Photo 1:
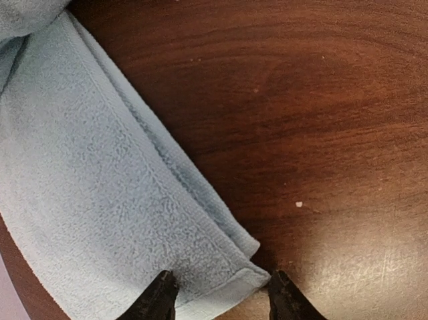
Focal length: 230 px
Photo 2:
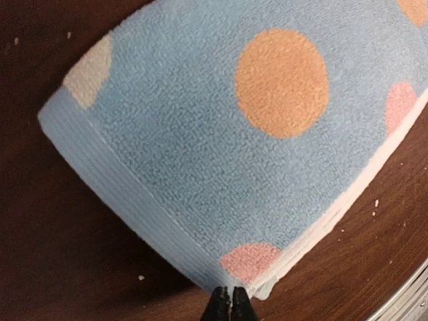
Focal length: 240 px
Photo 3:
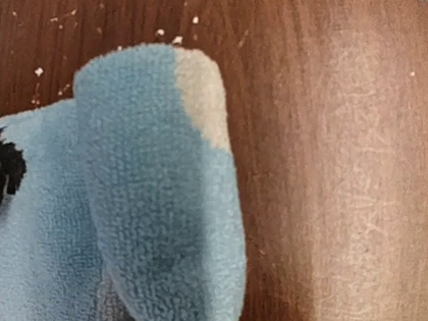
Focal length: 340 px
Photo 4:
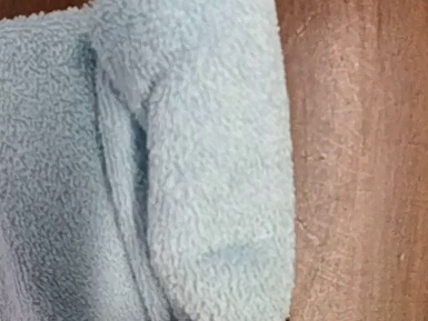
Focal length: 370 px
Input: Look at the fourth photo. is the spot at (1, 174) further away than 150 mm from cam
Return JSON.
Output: {"estimate": false}
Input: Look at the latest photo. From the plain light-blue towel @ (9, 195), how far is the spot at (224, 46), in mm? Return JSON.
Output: {"estimate_mm": 80}
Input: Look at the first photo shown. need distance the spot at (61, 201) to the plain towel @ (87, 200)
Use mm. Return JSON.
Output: {"estimate_mm": 22}
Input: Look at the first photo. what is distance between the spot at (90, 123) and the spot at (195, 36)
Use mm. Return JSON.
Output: {"estimate_mm": 64}
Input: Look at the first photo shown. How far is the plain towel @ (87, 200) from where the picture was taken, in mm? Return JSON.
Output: {"estimate_mm": 101}
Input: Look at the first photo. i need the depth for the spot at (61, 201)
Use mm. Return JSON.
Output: {"estimate_mm": 105}
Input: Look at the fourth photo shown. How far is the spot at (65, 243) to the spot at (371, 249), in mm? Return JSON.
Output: {"estimate_mm": 97}
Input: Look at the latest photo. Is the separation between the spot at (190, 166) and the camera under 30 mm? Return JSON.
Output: {"estimate": false}
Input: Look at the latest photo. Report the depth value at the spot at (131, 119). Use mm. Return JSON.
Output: {"estimate_mm": 91}
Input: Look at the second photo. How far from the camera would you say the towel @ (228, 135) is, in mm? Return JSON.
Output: {"estimate_mm": 91}
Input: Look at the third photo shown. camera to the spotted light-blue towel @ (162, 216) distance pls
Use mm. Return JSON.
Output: {"estimate_mm": 72}
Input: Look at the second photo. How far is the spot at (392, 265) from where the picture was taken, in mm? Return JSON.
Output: {"estimate_mm": 152}
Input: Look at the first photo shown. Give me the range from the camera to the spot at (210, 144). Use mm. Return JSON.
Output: {"estimate_mm": 91}
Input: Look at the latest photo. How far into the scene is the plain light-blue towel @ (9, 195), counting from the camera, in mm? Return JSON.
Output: {"estimate_mm": 104}
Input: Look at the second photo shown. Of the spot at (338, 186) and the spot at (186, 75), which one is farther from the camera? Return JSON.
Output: {"estimate": "spot at (338, 186)"}
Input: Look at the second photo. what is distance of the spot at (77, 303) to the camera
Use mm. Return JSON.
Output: {"estimate_mm": 92}
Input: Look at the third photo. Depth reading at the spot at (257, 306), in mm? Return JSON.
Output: {"estimate_mm": 106}
